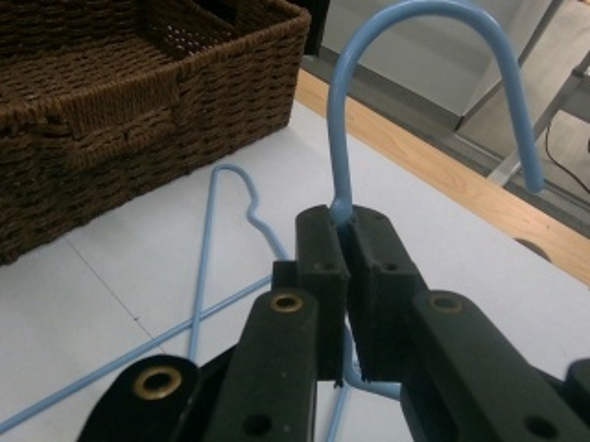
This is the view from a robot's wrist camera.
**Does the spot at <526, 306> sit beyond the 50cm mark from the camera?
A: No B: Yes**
A

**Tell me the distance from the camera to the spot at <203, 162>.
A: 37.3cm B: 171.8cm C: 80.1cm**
A

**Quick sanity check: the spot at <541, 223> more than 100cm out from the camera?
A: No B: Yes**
A

